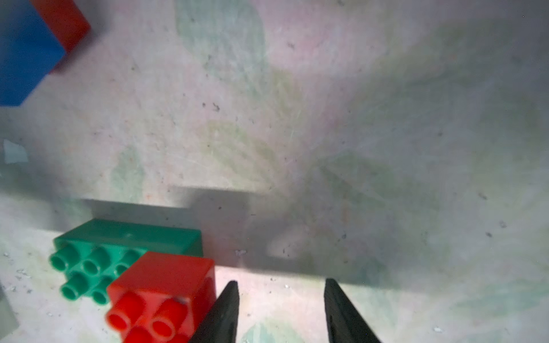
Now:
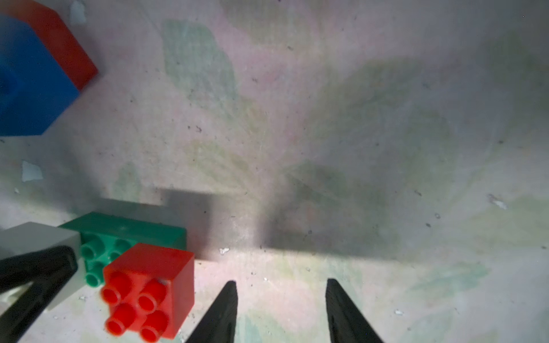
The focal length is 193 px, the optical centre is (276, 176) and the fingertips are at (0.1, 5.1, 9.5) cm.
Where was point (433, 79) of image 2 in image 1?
[526, 51]
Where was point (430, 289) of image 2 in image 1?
[479, 306]
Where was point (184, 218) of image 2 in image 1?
[196, 215]
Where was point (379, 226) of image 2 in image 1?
[428, 233]
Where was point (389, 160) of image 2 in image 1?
[452, 155]
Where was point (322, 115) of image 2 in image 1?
[374, 94]
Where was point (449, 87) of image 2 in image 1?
[545, 63]
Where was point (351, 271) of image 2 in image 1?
[388, 283]
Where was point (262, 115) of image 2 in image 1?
[297, 91]
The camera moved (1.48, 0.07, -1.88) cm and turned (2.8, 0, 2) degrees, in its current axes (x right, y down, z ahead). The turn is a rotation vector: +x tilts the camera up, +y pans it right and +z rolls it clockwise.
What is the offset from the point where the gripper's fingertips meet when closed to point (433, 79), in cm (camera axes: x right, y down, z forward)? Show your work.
Same point in image 1: (526, 51)
Lens distortion: small
With the camera's turn undone = (526, 51) rotated by (-2.8, 0, -2) degrees = (514, 56)
Disparity in x = 514 - 433 = 81 px
Pixels from centre = 514 - 276 = 238 px
Depth = (focal length * move right - pixels from centre * move ahead) / disparity = (193 * 1.48 - 238 * (-1.88)) / 81 = (285.64 - (-447.44)) / 81 = 733.08 / 81 = 9.1 cm
Right of the camera ≈ 7.3 cm
Down from the camera ≈ -4.3 cm
Offset = (right, down, depth) - fingertips = (7.3, -4.3, 9.1) - (0.1, 5.1, 9.5) = (7.2, -9.4, -0.4) cm
If I closed now, would that point be between the fingertips? no
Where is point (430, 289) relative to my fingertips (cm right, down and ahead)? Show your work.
Same point in image 1: (479, 306)
Lens distortion: small
With the camera's turn undone = (479, 306) rotated by (-2.8, 0, -2) degrees = (491, 313)
Disparity in x = 491 - 430 = 61 px
Pixels from centre = 491 - 276 = 215 px
Depth = (focal length * move right - pixels from centre * move ahead) / disparity = (193 * 1.48 - 215 * (-1.88)) / 61 = (285.64 - (-404.2)) / 61 = 689.84 / 61 = 11.3 cm
Right of the camera ≈ 9.0 cm
Down from the camera ≈ 6.2 cm
Offset = (right, down, depth) - fingertips = (9.0, 6.2, 11.3) - (0.1, 5.1, 9.5) = (8.9, 1.1, 1.8) cm
If I closed now, would that point be between the fingertips? no
